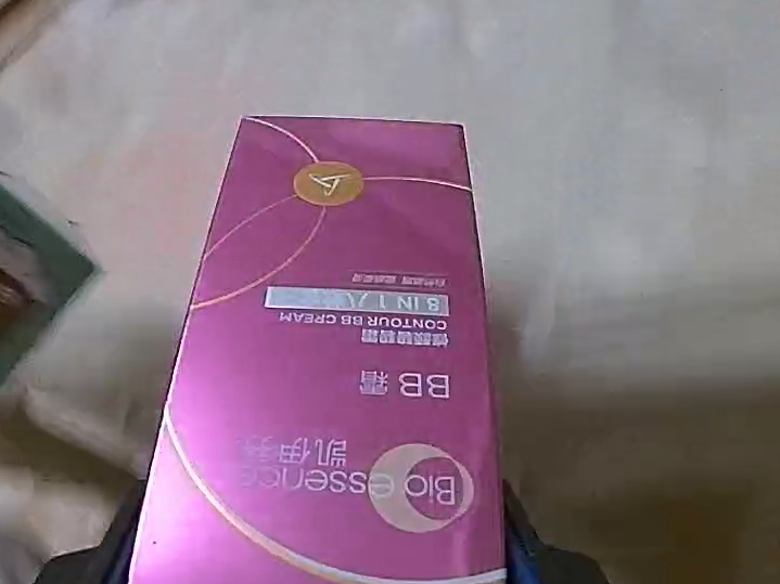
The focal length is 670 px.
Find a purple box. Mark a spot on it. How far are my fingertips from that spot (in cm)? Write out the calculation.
Where the fingertips would meet: pixel (327, 508), depth ≈ 12.9 cm
Purple box: pixel (325, 500), depth ≈ 9.8 cm
Ahead = object depth - fingertip depth = 9.8 - 12.9 = -3.1 cm
Right of the fingertips ≈ -0.1 cm
Down from the fingertips ≈ -1.0 cm
Total distance = √(ahead² + right² + down²) = √((-3.1)² + (-0.1)² + (-1.0)²) = 3.3 cm
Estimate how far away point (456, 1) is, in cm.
31.8
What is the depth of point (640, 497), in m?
0.143
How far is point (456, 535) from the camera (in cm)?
9.4
